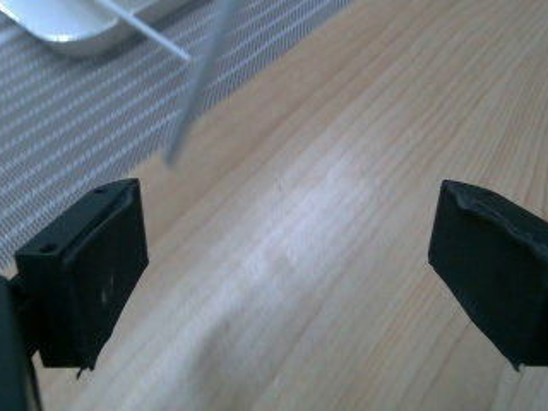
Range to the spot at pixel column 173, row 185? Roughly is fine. 18 cm
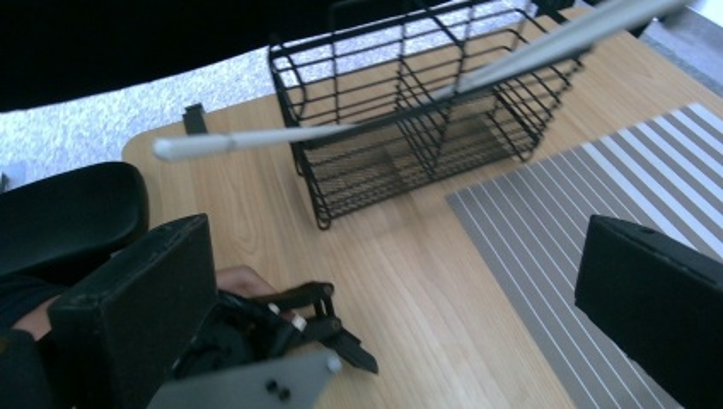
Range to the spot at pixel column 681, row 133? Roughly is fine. 36 cm
